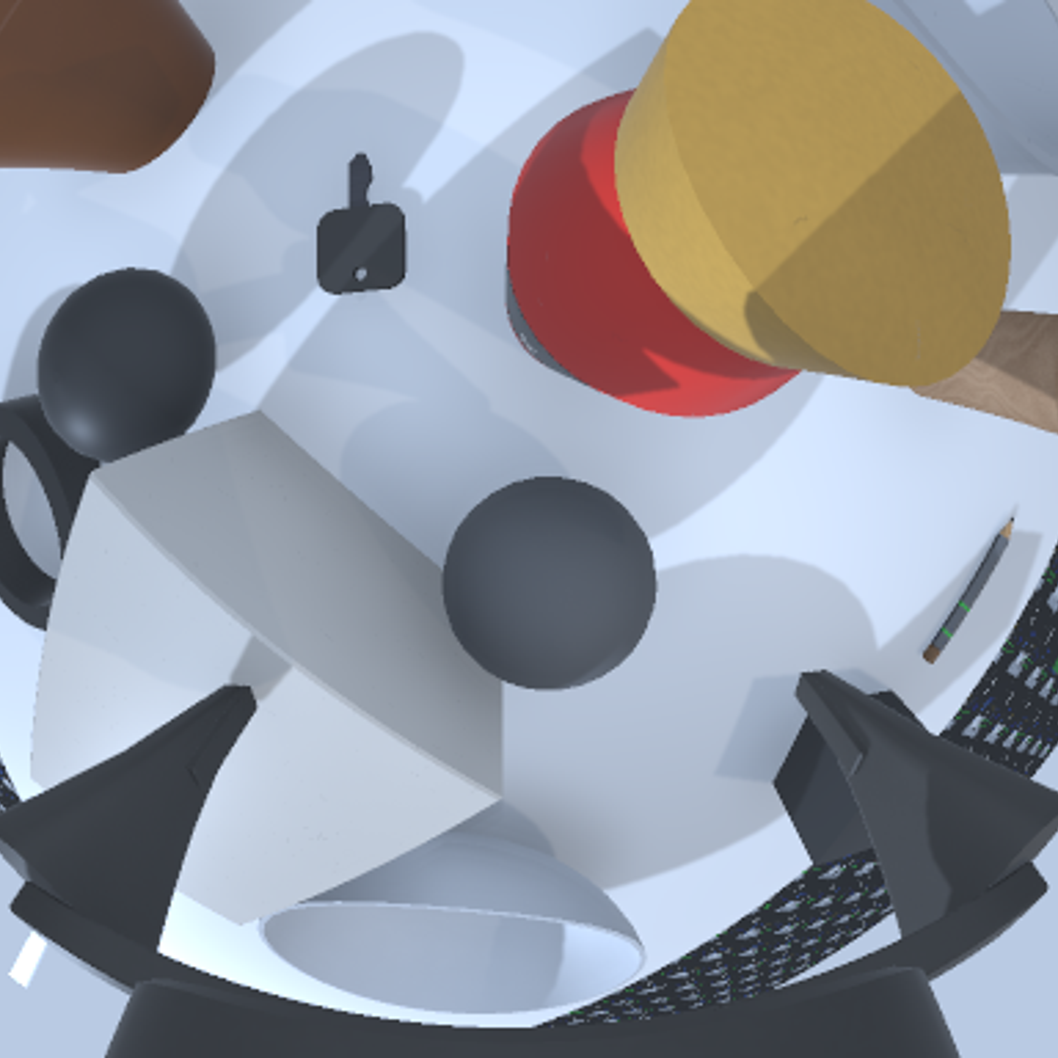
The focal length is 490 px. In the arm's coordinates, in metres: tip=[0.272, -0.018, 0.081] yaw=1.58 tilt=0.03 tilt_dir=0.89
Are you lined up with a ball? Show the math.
Ball: at (549, 582)
Going straight down, the gripper lands at: (522, 636)
Offset right in the image ≈ 0.005 m
Offset up in the image ≈ 0.012 m
Image right, in the arm's axes = (cos(yaw), sin(yaw)) = (cos(1.58), sin(1.58)) = (-0.009, 1.000)
Image up, in the arm's axes = (-sin(yaw), cos(yaw)) = (-1.000, -0.009)
Move = offset right · image right + offset up · image up = 0.005 · (-0.009, 1.000) + 0.012 · (-1.000, -0.009) = (-0.012, 0.005) m
New position = tip + move = (0.272, -0.018) + (-0.012, 0.005) = (0.260, -0.013) m
Distance to move = √((-0.012)² + 0.005²) = 0.013 m
Lined up (within 0.02 m)? 0.013 < 0.02, so yes
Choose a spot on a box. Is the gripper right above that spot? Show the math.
Box: at (285, 624)
Going straight down, the gripper lands at: (522, 636)
Offset right in the image ≈ -0.046 m
Offset up in the image ≈ 0.012 m
Image right, in the arm's axes = (cos(yaw), sin(yaw)) = (cos(1.58), sin(1.58)) = (-0.009, 1.000)
Image up, in the arm's axes = (-sin(yaw), cos(yaw)) = (-1.000, -0.009)
Move = offset right · image right + offset up · image up = -0.046 · (-0.009, 1.000) + 0.012 · (-1.000, -0.009) = (-0.012, -0.046) m
New position = tip + move = (0.272, -0.018) + (-0.012, -0.046) = (0.260, -0.064) m
Distance to move = √((-0.012)² + (-0.046)²) = 0.048 m
Lined up (within 0.02 m)? 0.048 ≥ 0.02, so no
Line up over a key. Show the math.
Key: at (362, 241)
Going straight down, the gripper lands at: (522, 636)
Offset right in the image ≈ -0.041 m
Offset up in the image ≈ 0.094 m
Image right, in the arm's axes = (cos(yaw), sin(yaw)) = (cos(1.58), sin(1.58)) = (-0.009, 1.000)
Image up, in the arm's axes = (-sin(yaw), cos(yaw)) = (-1.000, -0.009)
Move = offset right · image right + offset up · image up = -0.041 · (-0.009, 1.000) + 0.094 · (-1.000, -0.009) = (-0.094, -0.042) m
New position = tip + move = (0.272, -0.018) + (-0.094, -0.042) = (0.178, -0.060) m
Distance to move = √((-0.094)² + (-0.042)²) = 0.103 m
Lined up before the move (within 0.02 m)? 0.103 ≥ 0.02, so no
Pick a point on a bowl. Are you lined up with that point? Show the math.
Bowl: at (461, 943)
Going straight down, the gripper lands at: (522, 636)
Offset right in the image ≈ -0.041 m
Offset up in the image ≈ -0.270 m
Image right, in the arm's axes = (cos(yaw), sin(yaw)) = (cos(1.58), sin(1.58)) = (-0.009, 1.000)
Image up, in the arm's axes = (-sin(yaw), cos(yaw)) = (-1.000, -0.009)
Move = offset right · image right + offset up · image up = -0.041 · (-0.009, 1.000) + (-0.270) · (-1.000, -0.009) = (0.270, -0.039) m
New position = tip + move = (0.272, -0.018) + (0.270, -0.039) = (0.542, -0.057) m
Distance to move = √(0.270² + (-0.039)²) = 0.273 m
Lined up (within 0.02 m)? 0.273 ≥ 0.02, so no
